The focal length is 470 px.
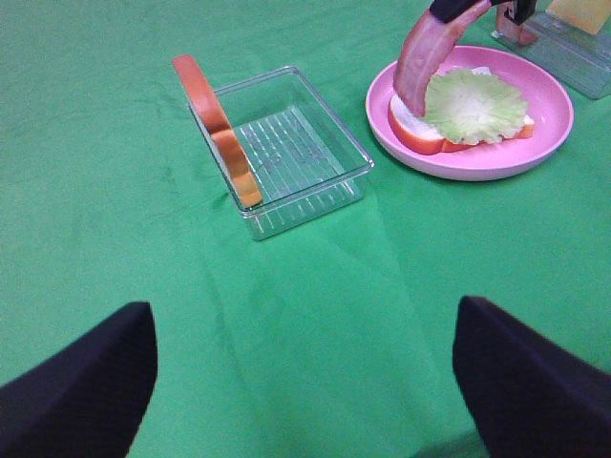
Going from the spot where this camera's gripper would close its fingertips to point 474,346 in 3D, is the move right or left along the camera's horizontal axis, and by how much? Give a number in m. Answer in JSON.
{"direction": "right", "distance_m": 0.039}

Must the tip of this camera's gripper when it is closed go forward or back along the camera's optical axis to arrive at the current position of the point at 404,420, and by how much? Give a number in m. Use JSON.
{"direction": "forward", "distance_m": 0.213}

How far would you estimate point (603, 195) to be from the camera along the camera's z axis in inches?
17.65

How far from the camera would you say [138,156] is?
54.0 centimetres

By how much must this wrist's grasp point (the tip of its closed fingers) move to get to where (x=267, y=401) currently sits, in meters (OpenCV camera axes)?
(-0.026, 0.111, 0.229)

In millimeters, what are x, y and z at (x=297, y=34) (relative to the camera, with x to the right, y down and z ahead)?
(-9, -250, 683)

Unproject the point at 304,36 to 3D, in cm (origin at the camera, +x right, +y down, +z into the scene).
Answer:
(0.1, -24.6, 67.8)

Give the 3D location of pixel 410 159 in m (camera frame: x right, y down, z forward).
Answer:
(0.106, -0.048, 0.472)

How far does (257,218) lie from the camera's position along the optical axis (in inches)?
17.05

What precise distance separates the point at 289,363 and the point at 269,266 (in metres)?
0.092

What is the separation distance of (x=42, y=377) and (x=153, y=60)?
65.5 cm

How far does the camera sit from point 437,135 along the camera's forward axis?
0.485 meters

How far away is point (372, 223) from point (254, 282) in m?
0.125

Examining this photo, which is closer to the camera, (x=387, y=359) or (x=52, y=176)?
(x=387, y=359)

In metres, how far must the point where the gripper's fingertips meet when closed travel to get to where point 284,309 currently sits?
0.282

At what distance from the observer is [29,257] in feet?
1.503

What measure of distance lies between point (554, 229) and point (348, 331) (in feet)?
0.692

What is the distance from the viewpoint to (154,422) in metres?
0.348

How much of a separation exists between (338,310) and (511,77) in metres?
0.356

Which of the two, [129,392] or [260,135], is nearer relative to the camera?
[129,392]

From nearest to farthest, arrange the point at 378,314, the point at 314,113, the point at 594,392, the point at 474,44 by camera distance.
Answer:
1. the point at 594,392
2. the point at 378,314
3. the point at 314,113
4. the point at 474,44

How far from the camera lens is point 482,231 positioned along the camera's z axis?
433 millimetres

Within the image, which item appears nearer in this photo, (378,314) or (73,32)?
(378,314)

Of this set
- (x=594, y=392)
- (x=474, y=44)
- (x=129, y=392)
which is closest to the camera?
(x=594, y=392)

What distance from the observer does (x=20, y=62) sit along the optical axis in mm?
695

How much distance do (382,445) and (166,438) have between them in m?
0.152

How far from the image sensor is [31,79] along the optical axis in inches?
26.07
